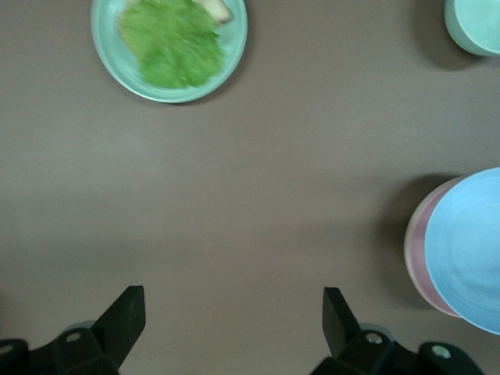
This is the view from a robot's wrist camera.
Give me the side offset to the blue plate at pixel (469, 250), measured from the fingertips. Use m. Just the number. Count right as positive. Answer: 0.313
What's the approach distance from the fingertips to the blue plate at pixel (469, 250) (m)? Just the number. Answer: 0.253
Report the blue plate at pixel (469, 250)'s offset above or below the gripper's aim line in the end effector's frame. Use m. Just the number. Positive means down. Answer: 0.043
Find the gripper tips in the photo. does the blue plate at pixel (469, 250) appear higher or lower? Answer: higher
